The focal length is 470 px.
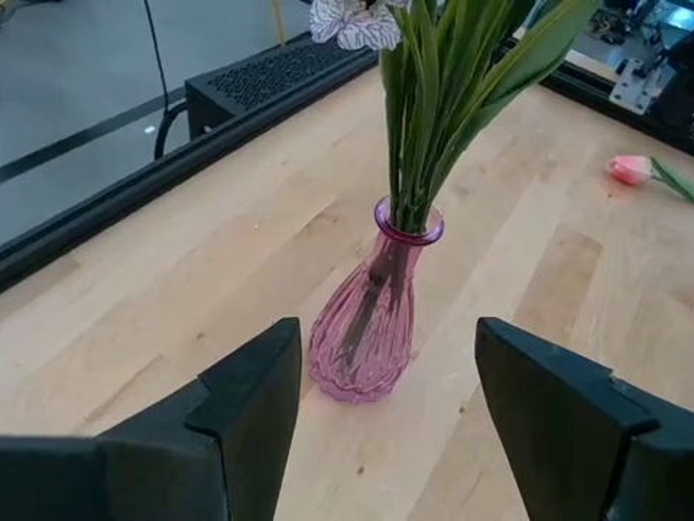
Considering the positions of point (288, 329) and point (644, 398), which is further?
point (288, 329)

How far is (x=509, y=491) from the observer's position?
300 mm

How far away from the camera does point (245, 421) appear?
0.066 m

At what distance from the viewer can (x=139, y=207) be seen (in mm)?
404

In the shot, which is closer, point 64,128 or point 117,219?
point 117,219

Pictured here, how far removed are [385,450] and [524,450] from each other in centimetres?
23.8

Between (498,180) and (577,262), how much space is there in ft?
0.421

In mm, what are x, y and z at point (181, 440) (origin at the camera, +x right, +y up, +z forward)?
(-20, -22, 56)

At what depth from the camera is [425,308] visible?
0.387 meters

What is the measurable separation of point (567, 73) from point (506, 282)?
0.472m

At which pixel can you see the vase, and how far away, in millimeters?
[370,319], 277 millimeters

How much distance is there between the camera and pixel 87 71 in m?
2.084

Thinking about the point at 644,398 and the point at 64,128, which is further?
the point at 64,128

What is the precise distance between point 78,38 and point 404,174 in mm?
2639

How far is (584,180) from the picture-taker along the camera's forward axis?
1.826ft

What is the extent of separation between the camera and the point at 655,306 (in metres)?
0.438

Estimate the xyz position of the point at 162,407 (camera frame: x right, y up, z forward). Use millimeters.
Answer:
(-26, -21, 65)

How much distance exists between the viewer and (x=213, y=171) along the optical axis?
452 mm
